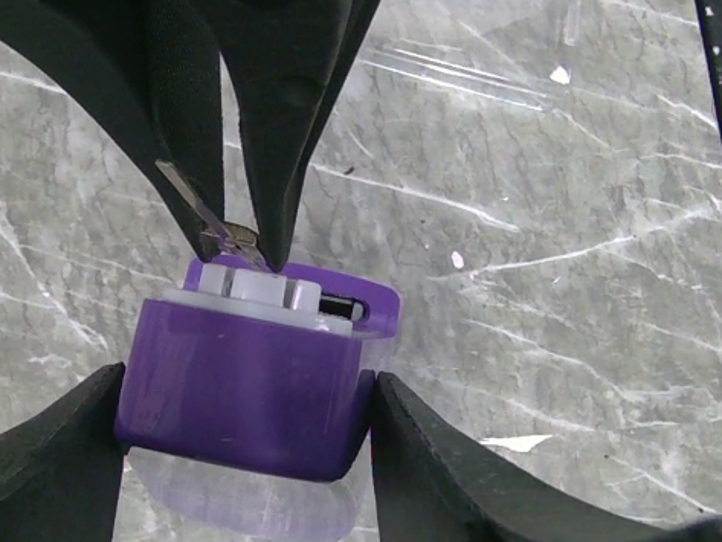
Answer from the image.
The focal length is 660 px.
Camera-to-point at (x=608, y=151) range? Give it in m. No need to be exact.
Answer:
roughly 0.34 m
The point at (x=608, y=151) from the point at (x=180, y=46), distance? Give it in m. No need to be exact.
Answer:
roughly 0.26 m
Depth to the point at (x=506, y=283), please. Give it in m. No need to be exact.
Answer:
roughly 0.32 m
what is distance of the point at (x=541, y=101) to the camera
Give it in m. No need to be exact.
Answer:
roughly 0.34 m
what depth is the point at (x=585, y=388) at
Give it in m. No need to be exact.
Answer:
roughly 0.31 m
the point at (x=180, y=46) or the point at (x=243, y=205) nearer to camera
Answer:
the point at (x=180, y=46)
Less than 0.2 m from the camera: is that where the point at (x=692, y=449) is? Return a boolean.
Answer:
false
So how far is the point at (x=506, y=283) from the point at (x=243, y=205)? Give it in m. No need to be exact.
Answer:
roughly 0.13 m
